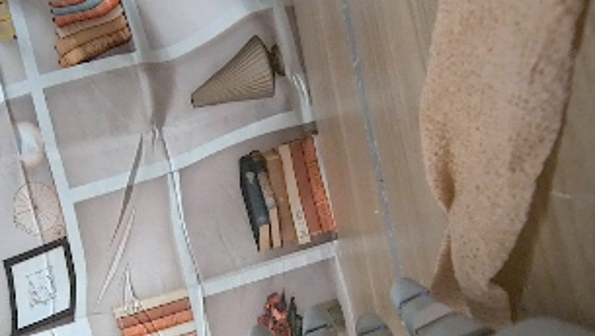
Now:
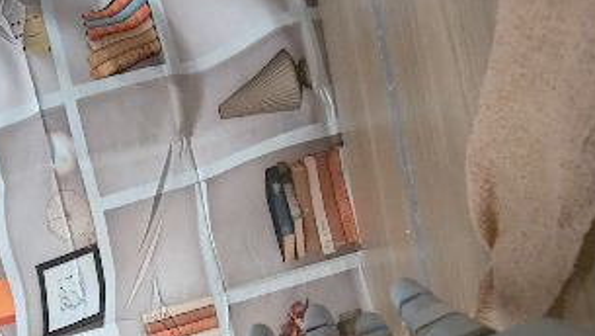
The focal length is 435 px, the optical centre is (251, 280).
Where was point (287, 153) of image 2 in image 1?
[261, 141]
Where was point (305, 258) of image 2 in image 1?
[280, 248]
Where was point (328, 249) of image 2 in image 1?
[303, 238]
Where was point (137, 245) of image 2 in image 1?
[109, 237]
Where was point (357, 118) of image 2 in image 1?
[329, 105]
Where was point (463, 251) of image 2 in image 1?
[426, 222]
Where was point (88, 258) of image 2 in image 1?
[58, 252]
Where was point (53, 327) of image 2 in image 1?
[22, 323]
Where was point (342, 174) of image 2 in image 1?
[317, 163]
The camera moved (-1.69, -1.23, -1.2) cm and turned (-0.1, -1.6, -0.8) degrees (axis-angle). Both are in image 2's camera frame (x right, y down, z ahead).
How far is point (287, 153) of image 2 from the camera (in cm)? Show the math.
Same point in image 1: (261, 141)
Lens distortion: small, but non-square pixels can throw off triangulation
Depth ~ 59.2 cm
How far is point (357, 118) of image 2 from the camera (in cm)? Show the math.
Same point in image 1: (329, 105)
Lens distortion: small, but non-square pixels can throw off triangulation
Depth ~ 45.5 cm
